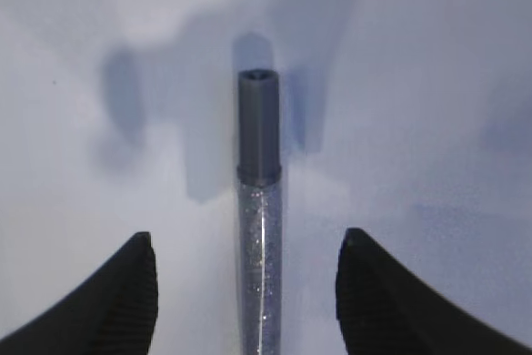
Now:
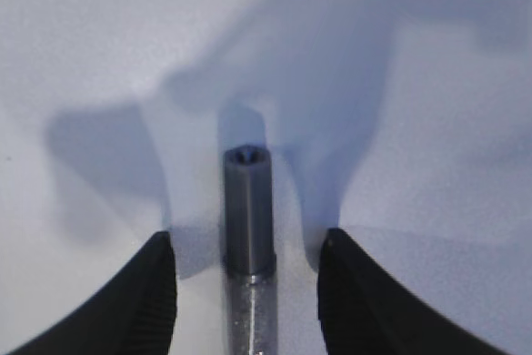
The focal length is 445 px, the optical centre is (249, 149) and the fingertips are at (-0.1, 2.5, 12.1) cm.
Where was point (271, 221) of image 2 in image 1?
[278, 133]
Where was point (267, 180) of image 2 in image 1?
[275, 95]
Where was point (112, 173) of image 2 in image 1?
[142, 97]
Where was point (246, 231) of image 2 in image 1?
[257, 139]
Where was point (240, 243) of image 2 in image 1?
[250, 150]
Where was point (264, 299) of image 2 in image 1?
[271, 202]
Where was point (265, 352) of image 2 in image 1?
[271, 252]
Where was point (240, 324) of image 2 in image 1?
[250, 224]
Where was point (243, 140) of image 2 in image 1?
[253, 65]
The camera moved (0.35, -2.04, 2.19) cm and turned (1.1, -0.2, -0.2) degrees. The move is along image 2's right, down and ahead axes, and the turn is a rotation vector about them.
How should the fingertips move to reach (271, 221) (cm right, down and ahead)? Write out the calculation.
Match in image 1: (278, 133)
Lens distortion: small
Without the rotation = (278, 133) rotated by (-1.1, 0.2, 0.2) degrees = (280, 142)
Parallax in y = 142 - 221 = -79 px
Pixels from centre = 142 - 149 = -7 px
Depth = (focal length · move down - pixels from centre · move ahead) / parallax = (445 · (-2.04) - (-7) · 2.19) / (-79) = (-907.8 - (-15.33)) / (-79) = -892.47 / (-79) = 11.3 cm
Right of the camera = (x - centre x) · depth / focal length = (271 - 249) · 11.3 / 445 = 0.6 cm
Down from the camera = (y - centre y) · depth / focal length = (221 - 149) · 11.3 / 445 = 1.8 cm
Offset = (right, down, depth) - fingertips = (0.6, 1.8, 11.3) - (-0.1, 2.5, 12.1) = (0.7, -0.7, -0.8) cm
Would the fingertips close on that exact spot? maybe
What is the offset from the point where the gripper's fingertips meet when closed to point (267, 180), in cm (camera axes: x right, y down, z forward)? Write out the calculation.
Match in image 1: (275, 95)
Lens distortion: small
Without the rotation = (275, 95) rotated by (-1.1, 0.2, 0.2) degrees = (277, 104)
Parallax in y = 104 - 180 = -76 px
Pixels from centre = 104 - 149 = -45 px
Depth = (focal length · move down - pixels from centre · move ahead) / parallax = (445 · (-2.04) - (-45) · 2.19) / (-76) = (-907.8 - (-98.55)) / (-76) = -809.25 / (-76) = 10.6 cm
Right of the camera = (x - centre x) · depth / focal length = (267 - 249) · 10.6 / 445 = 0.4 cm
Down from the camera = (y - centre y) · depth / focal length = (180 - 149) · 10.6 / 445 = 0.7 cm
Offset = (right, down, depth) - fingertips = (0.4, 0.7, 10.6) - (-0.1, 2.5, 12.1) = (0.5, -1.8, -1.5) cm
Would the fingertips close on that exact spot? no
